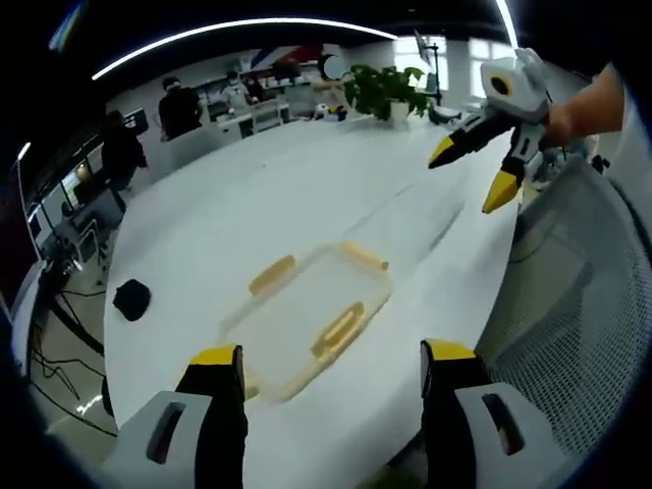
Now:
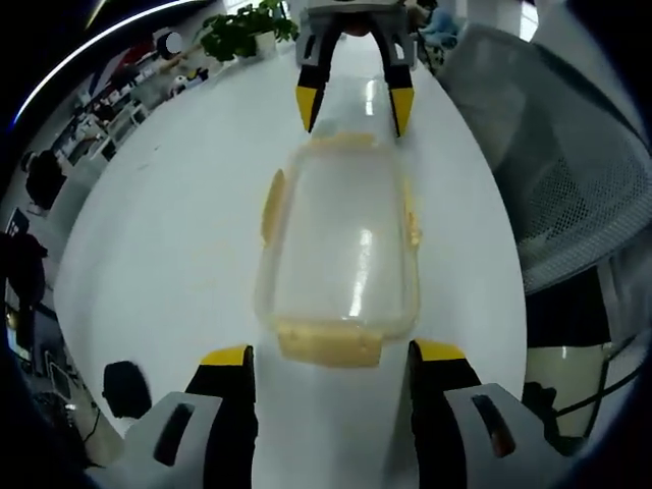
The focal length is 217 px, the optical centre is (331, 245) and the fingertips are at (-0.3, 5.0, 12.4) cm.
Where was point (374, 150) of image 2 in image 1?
[376, 275]
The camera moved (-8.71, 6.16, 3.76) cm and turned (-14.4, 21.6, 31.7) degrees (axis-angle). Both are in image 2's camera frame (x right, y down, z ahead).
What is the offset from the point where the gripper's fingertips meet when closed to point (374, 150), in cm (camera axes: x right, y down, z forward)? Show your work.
In image 1: (376, 275)
Lens distortion: small
With the camera's turn undone = (376, 275) rotated by (14.4, -21.6, -31.7) degrees = (291, 217)
Disparity in x = 291 - 374 = -83 px
Pixels from centre = 291 - 331 = -40 px
Depth = (focal length · move right - pixels from centre · move ahead) / disparity = (217 · (-8.71) - (-40) · 3.76) / (-83) = (-1890.07 - (-150.4)) / (-83) = -1739.67 / (-83) = 21.0 cm
Right of the camera ≈ 4.5 cm
Down from the camera ≈ -10.0 cm
Offset = (right, down, depth) - fingertips = (4.5, -10.0, 21.0) - (-0.3, 5.0, 12.4) = (4.8, -15.0, 8.6) cm
Would the fingertips close on that exact spot? no
